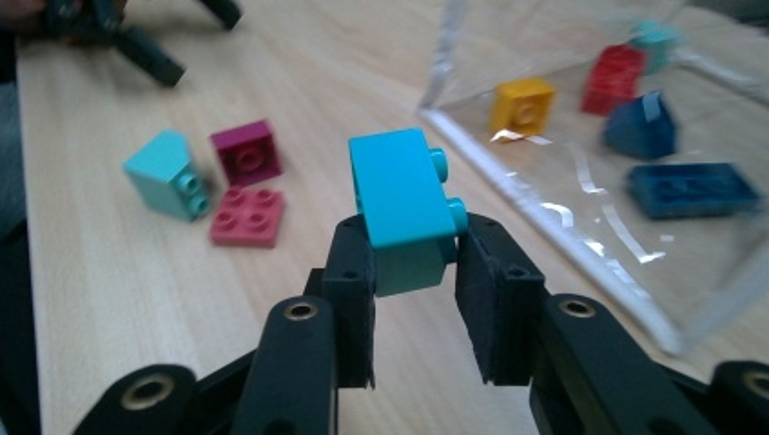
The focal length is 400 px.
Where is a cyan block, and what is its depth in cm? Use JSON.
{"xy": [414, 220], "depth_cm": 9.1}
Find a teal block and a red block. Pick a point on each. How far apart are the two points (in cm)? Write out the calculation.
Teal block: pixel (162, 171), depth ≈ 19.0 cm
Red block: pixel (247, 220), depth ≈ 19.5 cm
Gap across the image ≈ 4.6 cm
Depth gap = 19.5 − 19.0 = 0.5 cm
Total distance = √(gap across the image² + depth gap²) = √(4.6² + 0.5²) = 4.6 cm
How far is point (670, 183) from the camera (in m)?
0.222
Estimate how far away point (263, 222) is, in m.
0.195
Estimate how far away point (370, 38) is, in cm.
34.6
